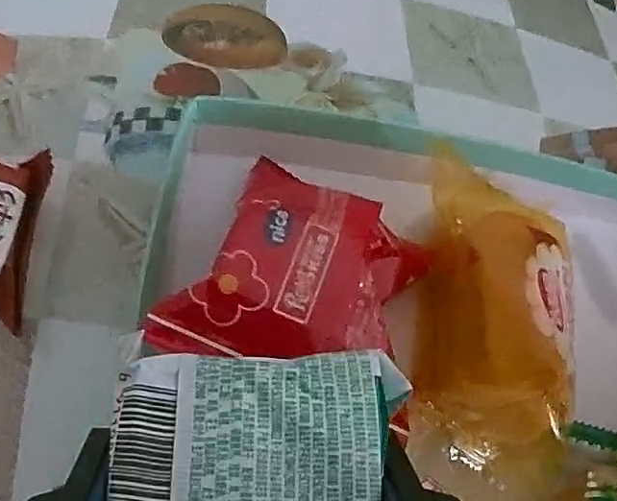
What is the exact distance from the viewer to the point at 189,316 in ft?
0.490

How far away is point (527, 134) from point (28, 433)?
0.784ft

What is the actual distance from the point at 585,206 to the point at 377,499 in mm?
191

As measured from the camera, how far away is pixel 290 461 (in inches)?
3.98

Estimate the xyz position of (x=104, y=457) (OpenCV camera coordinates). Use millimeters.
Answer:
(-36, 37, 97)

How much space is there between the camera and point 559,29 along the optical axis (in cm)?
30.3

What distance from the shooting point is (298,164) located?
214mm

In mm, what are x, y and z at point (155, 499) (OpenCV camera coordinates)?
(-26, 44, 95)

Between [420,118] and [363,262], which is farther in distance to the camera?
[420,118]

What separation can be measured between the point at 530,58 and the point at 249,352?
0.747 ft

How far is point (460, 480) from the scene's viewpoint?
0.538 feet

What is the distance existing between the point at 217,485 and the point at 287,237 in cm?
7.7

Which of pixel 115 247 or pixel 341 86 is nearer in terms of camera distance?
pixel 115 247

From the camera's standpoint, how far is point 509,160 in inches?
8.59

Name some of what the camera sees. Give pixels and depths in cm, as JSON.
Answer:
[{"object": "tray", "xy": [178, 172], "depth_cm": 18.8}]

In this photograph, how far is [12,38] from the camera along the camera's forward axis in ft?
0.732

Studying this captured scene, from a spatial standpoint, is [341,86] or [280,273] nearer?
[280,273]

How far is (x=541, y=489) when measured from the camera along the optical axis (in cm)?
17.5
